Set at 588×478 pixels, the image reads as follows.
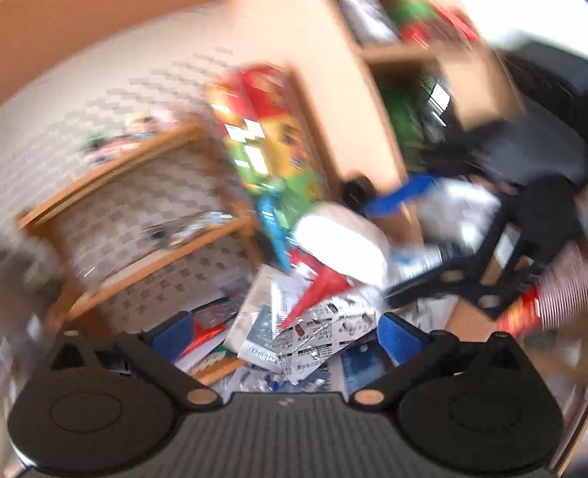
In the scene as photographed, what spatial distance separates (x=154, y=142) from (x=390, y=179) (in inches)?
11.75

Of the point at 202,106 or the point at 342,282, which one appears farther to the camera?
the point at 202,106

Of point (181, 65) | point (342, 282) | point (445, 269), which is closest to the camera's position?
point (445, 269)

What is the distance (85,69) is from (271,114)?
360 mm

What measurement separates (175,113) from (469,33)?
0.495m

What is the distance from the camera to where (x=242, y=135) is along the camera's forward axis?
0.333 meters

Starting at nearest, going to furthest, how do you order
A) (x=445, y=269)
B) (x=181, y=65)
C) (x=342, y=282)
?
(x=445, y=269) → (x=342, y=282) → (x=181, y=65)

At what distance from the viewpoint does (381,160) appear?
317 mm

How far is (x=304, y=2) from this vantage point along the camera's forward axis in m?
0.259

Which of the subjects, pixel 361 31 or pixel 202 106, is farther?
pixel 202 106

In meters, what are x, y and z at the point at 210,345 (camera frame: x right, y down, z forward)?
(-0.107, 0.136, 0.334)

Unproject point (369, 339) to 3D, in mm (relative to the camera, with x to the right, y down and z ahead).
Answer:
(68, 90, 239)

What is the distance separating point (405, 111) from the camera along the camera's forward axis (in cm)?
38.5

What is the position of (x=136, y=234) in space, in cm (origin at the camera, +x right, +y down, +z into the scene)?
(-25.8, -0.9, 41.3)

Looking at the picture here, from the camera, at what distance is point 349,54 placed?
0.864 ft

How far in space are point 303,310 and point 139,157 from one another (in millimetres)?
291

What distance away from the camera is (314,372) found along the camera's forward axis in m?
0.237

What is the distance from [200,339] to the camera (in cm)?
34.2

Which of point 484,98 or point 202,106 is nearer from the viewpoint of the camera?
point 484,98

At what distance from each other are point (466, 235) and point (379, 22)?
0.312m

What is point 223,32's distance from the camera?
0.415 meters

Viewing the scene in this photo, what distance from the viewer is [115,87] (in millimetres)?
358

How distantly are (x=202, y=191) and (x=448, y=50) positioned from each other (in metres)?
0.473
